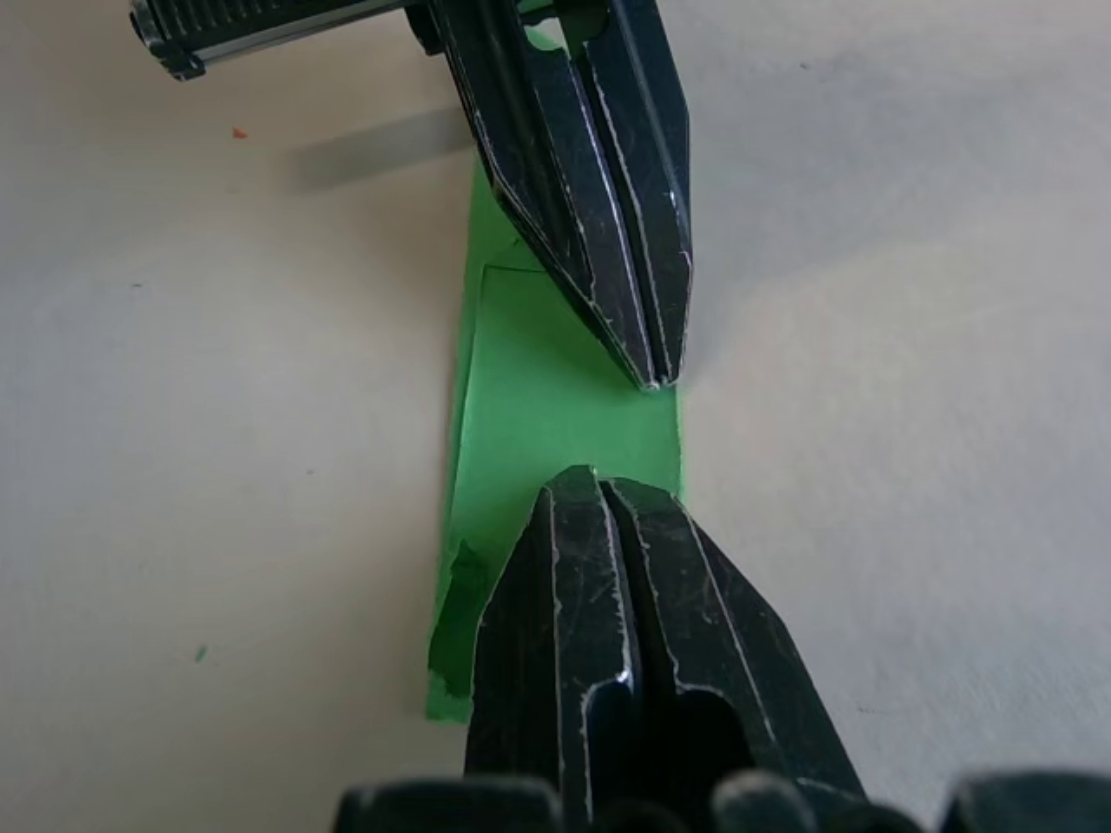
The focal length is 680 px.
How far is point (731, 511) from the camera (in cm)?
10.8
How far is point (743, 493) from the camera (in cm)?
10.8
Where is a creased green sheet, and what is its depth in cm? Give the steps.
Location: (545, 403)
Endpoints: (452, 444), (678, 466)
Span in pixels = √((678 - 452)² + (466 - 444)²) = 227 px
Real span ≈ 3.8 cm
Depth = focal length × real span / span in pixels = 680 × 3.8 / 227 = 11.4 cm
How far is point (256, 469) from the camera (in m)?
0.113
